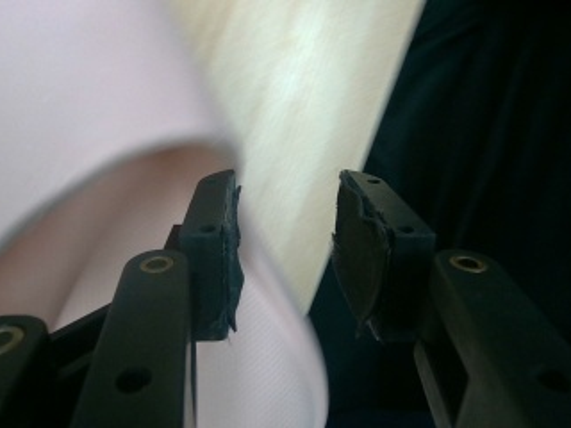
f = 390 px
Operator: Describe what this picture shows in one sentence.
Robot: An open dark gripper reaches over a blurry, pale pink, slipper-like object, with a light wood-toned surface behind it and dark fabric on the right.
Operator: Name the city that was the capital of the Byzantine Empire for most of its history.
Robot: Constantinople
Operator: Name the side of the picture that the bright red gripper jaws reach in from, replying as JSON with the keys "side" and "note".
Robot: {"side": "bottom", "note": "The gripper jaws are black or dark grey, not bright red."}
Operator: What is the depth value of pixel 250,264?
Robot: roughly 0.171 m
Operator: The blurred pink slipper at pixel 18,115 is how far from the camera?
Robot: roughly 0.137 m
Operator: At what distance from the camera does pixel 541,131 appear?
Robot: roughly 0.224 m
